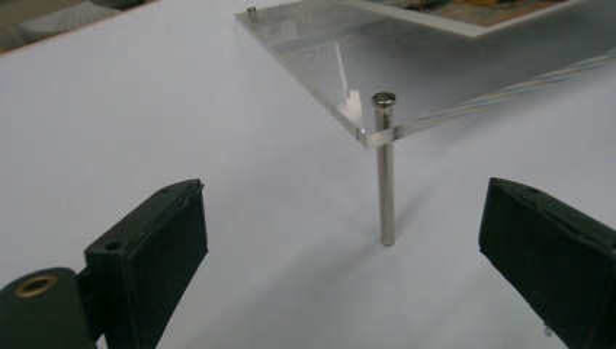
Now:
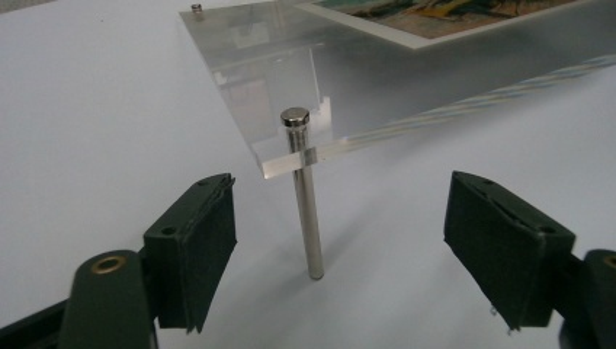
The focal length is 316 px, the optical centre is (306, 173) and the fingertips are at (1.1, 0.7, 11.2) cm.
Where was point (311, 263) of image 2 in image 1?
[384, 231]
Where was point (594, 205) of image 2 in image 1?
out of view
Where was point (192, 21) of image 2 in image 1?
[249, 23]
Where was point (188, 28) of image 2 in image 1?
[246, 29]
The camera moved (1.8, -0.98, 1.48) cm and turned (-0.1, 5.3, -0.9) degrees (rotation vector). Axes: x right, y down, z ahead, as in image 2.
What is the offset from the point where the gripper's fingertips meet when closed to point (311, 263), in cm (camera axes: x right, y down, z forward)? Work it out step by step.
Same point in image 1: (384, 231)
Lens distortion: small
With the camera's turn undone = (384, 231) rotated by (0.1, -5.3, 0.9) degrees = (353, 230)
Disparity in x = 353 − 311 = 42 px
Pixels from centre = 353 − 306 = 47 px
Depth = (focal length × move right − pixels from centre × move ahead) / disparity = (316 × 1.8 − 47 × 1.48) / 42 = (568.8 − 69.56) / 42 = 499.24 / 42 = 11.9 cm
Right of the camera = (x − centre x) × depth / focal length = (311 − 306) × 11.9 / 316 = 0.2 cm
Down from the camera = (y − centre y) × depth / focal length = (263 − 173) × 11.9 / 316 = 3.4 cm
From the fingertips = (right, down, depth) − fingertips = (0.2, 3.4, 11.9) − (1.1, 0.7, 11.2) = (-0.9, 2.7, 0.7) cm
If I closed now, would that point be between the fingertips? no
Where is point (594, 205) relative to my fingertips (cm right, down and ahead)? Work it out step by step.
Same point in image 1: out of view, so can't triangulate
Depth ≈ 14.2 cm
Right of the camera ≈ 13.1 cm
Down from the camera ≈ 1.5 cm
From the fingertips = (right, down, depth) − fingertips = (13.1, 1.5, 14.2) − (1.1, 0.7, 11.2) = (12.0, 0.8, 3.0) cm
If I closed now, would that point be between the fingertips? no
